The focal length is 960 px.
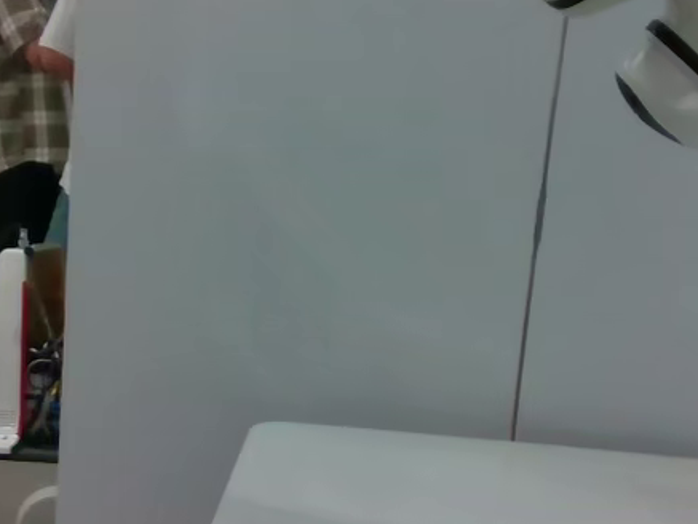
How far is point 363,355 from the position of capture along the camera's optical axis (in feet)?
2.412

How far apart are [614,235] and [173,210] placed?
32.6 centimetres

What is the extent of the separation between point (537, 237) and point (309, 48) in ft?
0.709

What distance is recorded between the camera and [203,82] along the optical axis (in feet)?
2.336

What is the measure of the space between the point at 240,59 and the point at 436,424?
310 mm

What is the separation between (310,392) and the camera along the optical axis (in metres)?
0.741

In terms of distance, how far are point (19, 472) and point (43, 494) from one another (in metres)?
0.078

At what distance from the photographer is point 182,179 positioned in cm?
72.2

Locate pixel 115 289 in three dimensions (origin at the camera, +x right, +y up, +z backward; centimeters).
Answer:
(-17.7, -2.1, -73.7)

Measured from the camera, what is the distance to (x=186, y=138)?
2.354ft

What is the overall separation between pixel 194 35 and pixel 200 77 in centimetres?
3.0

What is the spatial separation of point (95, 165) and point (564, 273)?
358 millimetres

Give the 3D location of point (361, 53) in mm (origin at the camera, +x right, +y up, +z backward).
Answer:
(9, 150, -699)

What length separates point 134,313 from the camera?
2.424ft

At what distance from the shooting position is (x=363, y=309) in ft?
2.397

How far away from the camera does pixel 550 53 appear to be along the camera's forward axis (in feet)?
2.268

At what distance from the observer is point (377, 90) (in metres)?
0.705

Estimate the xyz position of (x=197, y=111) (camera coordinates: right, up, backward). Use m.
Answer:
(-0.111, 0.111, -0.715)
